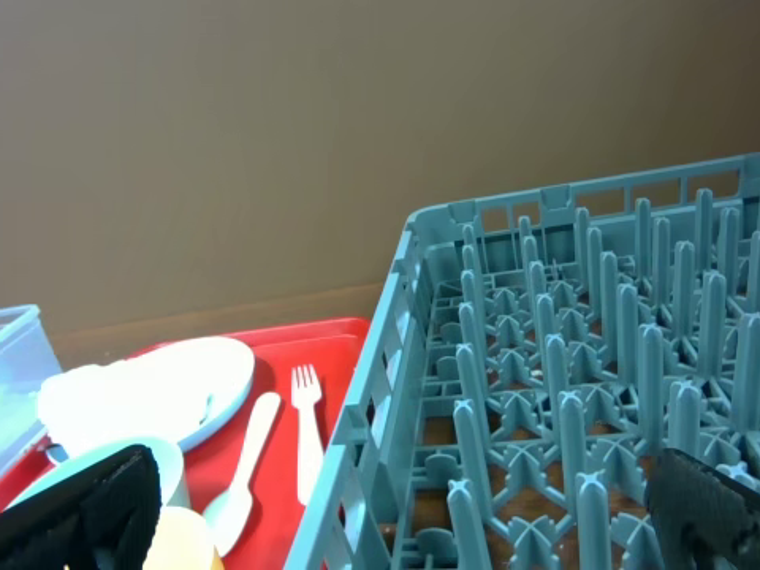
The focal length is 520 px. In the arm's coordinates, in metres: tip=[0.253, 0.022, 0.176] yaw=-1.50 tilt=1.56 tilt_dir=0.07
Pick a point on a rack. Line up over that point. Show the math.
Rack: pixel (599, 428)
Going straight down, the gripper lands: below the picture
Gap right in the picture ≈ 0.093 m
Gap up in the picture ≈ 0.191 m
Picture right, in the arm's axes = (cos(yaw), sin(yaw)) = (cos(-1.50), sin(-1.50)) = (0.071, -0.997)
Picture up, in the arm's axes = (-sin(yaw), cos(yaw)) = (0.997, 0.071)
Move = gap right × picture right + gap up × picture up = 0.093 × (0.071, -0.997) + 0.191 × (0.997, 0.071) = (0.197, -0.079) m
New position = tip + move = (0.253, 0.022) + (0.197, -0.079) = (0.450, -0.057) m
Length of the move = √(0.197² + (-0.079)²) = 0.212 m
Lined up before moving (within 0.02 m)? 0.212 ≥ 0.02, so no
